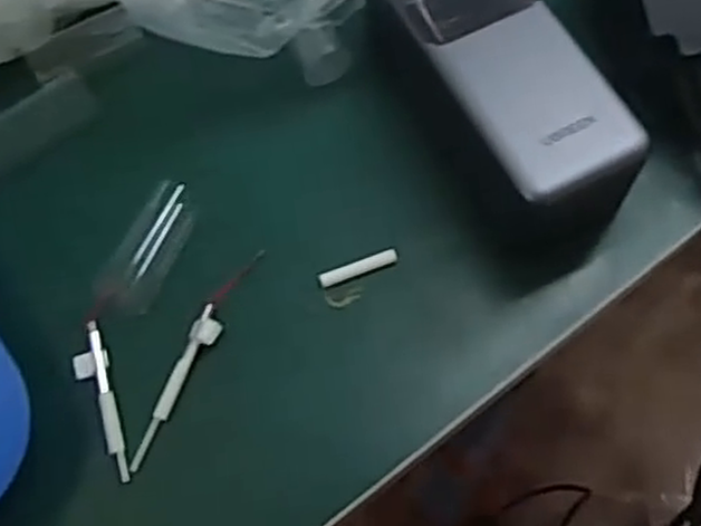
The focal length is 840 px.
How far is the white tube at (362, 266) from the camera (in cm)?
32.6
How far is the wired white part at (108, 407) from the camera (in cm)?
30.7
